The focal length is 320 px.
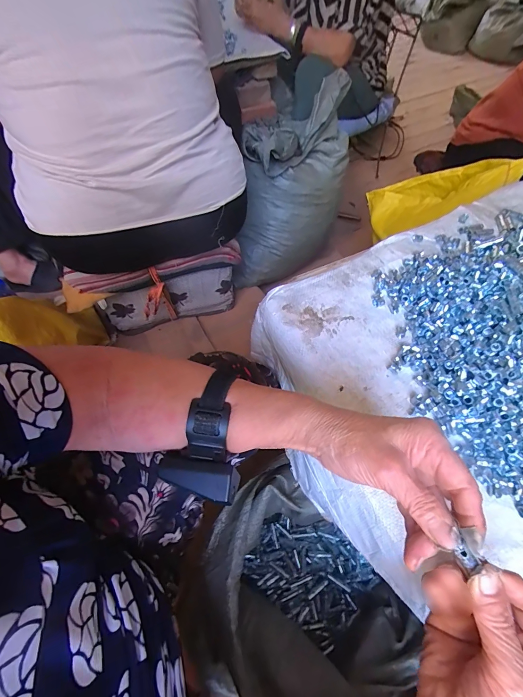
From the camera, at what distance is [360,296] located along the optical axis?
1.545 feet

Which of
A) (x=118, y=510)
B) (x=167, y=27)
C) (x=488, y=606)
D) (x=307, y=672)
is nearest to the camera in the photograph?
(x=488, y=606)

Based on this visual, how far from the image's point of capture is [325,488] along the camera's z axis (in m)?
0.396

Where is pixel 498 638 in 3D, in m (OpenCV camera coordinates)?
(0.144, 0.177, 0.189)

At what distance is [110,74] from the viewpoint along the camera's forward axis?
1.626 feet

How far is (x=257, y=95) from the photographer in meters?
1.055

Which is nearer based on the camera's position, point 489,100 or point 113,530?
point 113,530

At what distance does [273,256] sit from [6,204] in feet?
2.317

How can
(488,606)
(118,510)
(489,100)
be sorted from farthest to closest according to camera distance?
(489,100) > (118,510) > (488,606)

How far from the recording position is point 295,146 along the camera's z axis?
2.779 ft

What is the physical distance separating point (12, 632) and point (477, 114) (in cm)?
131.5

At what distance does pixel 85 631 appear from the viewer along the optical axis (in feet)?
0.745

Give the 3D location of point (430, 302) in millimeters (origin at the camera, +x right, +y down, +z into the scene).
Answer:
(227, -61, 432)

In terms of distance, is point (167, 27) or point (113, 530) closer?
point (113, 530)

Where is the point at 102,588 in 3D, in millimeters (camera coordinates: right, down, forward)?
(-136, 206, 265)

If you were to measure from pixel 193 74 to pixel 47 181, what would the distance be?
1.001 ft

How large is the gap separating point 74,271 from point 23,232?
0.319 metres

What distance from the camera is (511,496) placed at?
31.2 centimetres

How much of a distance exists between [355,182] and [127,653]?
174.2cm

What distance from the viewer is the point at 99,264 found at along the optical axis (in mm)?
690

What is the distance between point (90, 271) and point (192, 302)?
28.6 centimetres

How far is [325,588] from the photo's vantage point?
52.1 cm

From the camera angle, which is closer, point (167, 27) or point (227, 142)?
point (167, 27)
